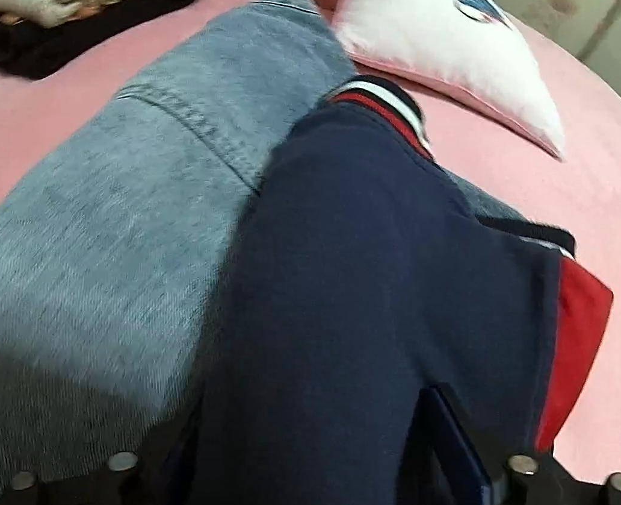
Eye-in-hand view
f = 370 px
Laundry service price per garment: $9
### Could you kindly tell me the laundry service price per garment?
$9 per garment

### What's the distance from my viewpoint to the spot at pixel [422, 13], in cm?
Roughly 41.2 cm.

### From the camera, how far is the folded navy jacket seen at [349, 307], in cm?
Roughly 9.9 cm.

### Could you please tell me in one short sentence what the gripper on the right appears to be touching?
It appears to be touching a navy garment with red and white trim.

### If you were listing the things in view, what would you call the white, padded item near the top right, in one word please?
Pillow

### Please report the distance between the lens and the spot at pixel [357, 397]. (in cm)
Roughly 8.7 cm.

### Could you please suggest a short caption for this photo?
Clothes on a pink surface

